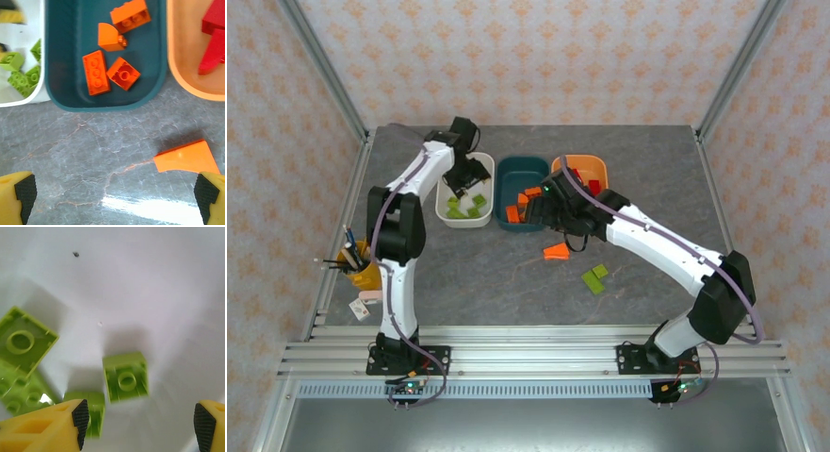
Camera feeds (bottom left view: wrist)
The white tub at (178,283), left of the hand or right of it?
Right!
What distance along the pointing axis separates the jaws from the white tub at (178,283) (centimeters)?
That'd be 7.8 cm.
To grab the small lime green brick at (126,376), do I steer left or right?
Going by the photo, left.
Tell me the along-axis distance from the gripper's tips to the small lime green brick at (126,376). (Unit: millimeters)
Still 42 mm.
